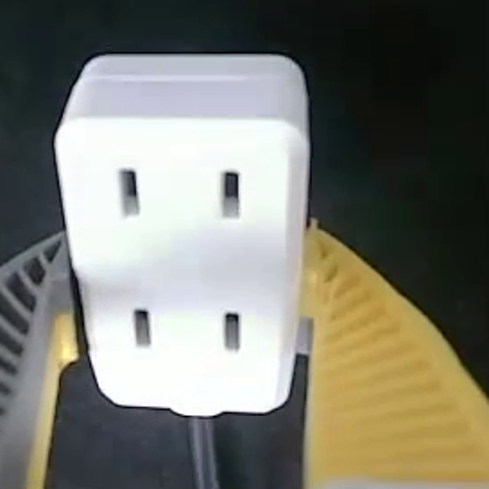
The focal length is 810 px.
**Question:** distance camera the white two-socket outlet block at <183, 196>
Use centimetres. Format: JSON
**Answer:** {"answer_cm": 10.7}

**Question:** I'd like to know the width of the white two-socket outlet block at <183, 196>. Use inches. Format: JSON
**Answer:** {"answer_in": 1.3}

